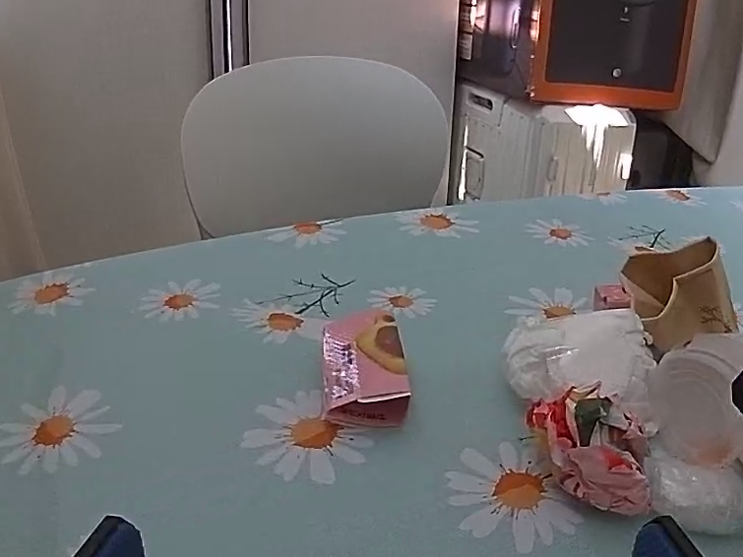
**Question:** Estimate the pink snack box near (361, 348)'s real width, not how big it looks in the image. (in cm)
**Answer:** approx. 4.2 cm

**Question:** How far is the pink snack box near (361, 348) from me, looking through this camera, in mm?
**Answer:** approx. 302 mm

